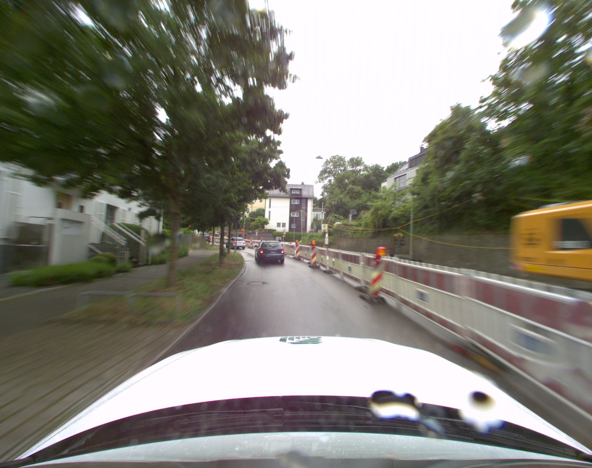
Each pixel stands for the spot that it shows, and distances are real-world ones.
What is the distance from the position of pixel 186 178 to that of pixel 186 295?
3.36m

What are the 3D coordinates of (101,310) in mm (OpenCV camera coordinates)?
(-3534, 1375, 4701)

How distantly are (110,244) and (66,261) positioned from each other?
1505 millimetres

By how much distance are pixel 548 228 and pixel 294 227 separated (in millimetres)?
49051

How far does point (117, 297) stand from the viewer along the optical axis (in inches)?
223

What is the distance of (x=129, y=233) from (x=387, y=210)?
1778 centimetres

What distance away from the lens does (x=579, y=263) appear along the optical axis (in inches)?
143

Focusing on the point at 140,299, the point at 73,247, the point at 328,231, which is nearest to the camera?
the point at 140,299

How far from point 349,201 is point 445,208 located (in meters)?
45.2

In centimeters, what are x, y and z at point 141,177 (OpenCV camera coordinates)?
(-437, -159, 740)

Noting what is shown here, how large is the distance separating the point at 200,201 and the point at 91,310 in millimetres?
4630

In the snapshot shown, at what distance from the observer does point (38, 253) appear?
32.5ft

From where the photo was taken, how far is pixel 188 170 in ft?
24.0

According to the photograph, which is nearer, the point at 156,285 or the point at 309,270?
the point at 156,285

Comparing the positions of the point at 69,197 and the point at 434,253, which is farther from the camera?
the point at 434,253

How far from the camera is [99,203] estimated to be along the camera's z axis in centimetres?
1357

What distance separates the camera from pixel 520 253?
15.5 feet

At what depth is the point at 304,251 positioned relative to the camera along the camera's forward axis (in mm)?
17881

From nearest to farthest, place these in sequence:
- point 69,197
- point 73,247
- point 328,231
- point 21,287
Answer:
point 21,287, point 73,247, point 69,197, point 328,231

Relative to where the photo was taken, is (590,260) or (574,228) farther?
(574,228)

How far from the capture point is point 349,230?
29398 millimetres

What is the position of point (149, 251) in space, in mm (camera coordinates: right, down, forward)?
(-7024, 822, 12418)

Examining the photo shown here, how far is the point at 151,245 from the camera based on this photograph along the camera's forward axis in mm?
13693
